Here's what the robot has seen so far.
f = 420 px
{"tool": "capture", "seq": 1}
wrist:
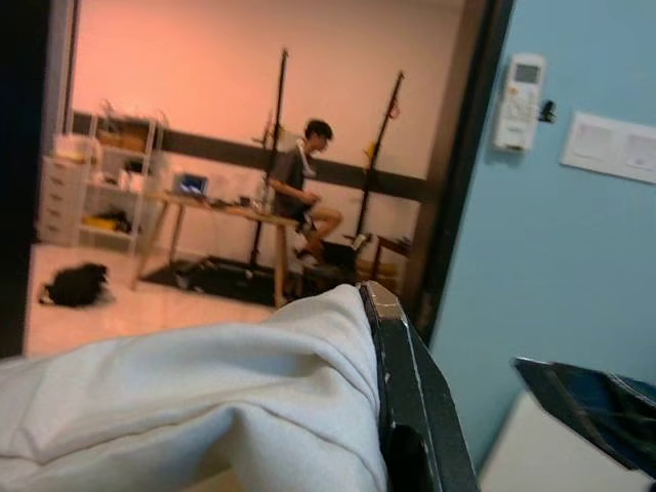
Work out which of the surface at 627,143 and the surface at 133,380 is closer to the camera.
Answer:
The surface at 133,380
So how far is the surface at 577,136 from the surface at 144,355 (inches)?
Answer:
About 37.1 inches
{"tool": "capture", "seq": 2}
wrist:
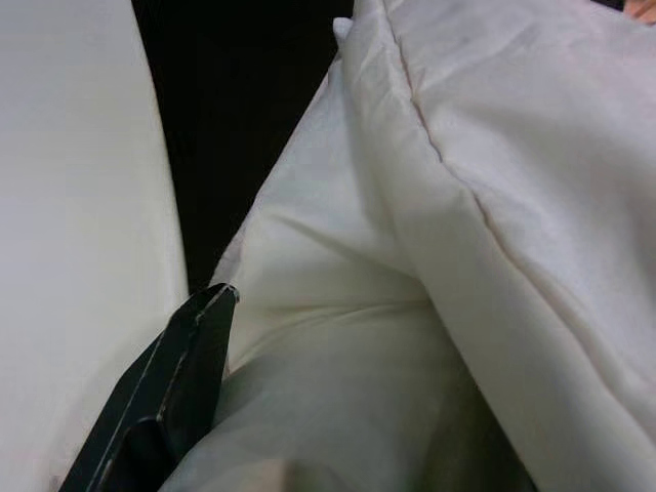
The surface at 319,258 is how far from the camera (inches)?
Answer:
About 5.1 inches
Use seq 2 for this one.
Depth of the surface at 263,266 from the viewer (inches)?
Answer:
About 5.2 inches
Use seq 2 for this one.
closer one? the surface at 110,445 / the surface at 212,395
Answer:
The surface at 110,445
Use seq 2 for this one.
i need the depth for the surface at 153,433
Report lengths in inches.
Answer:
About 2.7 inches
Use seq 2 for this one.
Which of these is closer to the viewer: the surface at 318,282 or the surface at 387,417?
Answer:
The surface at 387,417
